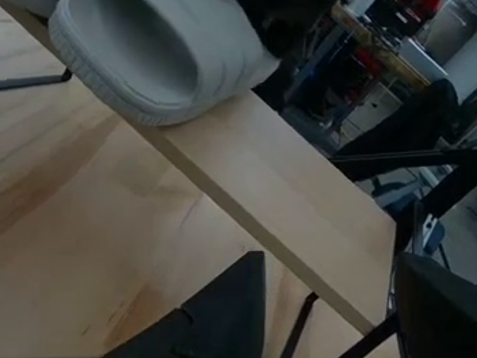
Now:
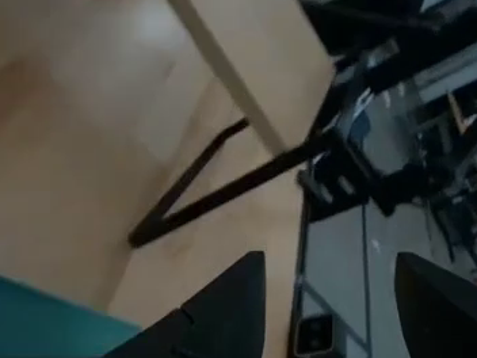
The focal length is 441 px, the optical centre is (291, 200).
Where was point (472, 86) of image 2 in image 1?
out of view
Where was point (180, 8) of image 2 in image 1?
[261, 241]
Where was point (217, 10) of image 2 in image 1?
[288, 229]
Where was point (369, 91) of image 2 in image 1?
[431, 217]
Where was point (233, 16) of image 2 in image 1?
[301, 226]
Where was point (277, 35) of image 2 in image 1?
[338, 222]
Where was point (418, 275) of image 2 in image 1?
on the gripper
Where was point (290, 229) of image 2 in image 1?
out of view
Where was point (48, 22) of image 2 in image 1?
[155, 254]
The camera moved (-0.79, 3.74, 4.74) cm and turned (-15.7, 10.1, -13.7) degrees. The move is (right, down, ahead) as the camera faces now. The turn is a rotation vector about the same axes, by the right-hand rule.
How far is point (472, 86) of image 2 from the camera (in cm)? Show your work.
Match in image 1: out of view, so can't triangulate
Depth by eye: about 416.3 cm
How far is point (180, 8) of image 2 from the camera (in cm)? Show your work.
Match in image 1: (261, 241)
Lens distortion: small
With the camera's turn undone = (261, 241) rotated by (15.7, -10.1, 13.7) degrees = (186, 101)
Parallax in y = 101 - 8 = 93 px
Pixels from centre = 101 - 200 = -99 px
Depth = (focal length * move down - pixels from centre * move ahead) / parallax = (441 * 3.74 - (-99) * 4.74) / 93 = (1649.34 - (-469.26)) / 93 = 2118.6 / 93 = 22.8 cm
